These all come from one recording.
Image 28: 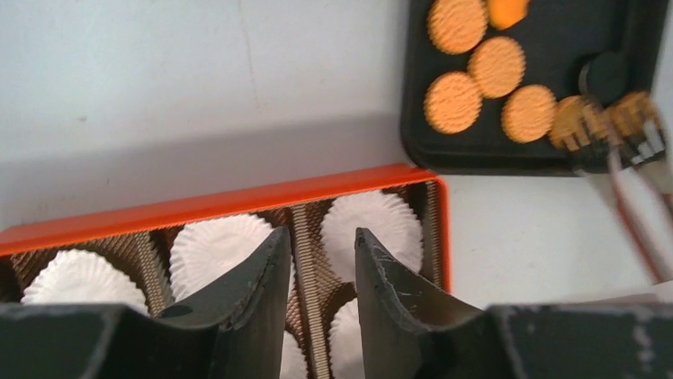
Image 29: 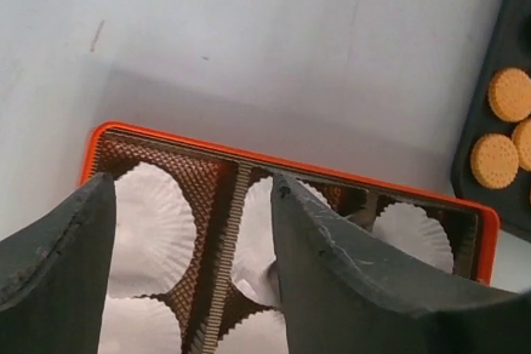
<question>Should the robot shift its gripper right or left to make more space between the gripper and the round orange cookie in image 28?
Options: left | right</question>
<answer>left</answer>
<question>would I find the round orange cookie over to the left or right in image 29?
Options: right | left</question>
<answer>right</answer>
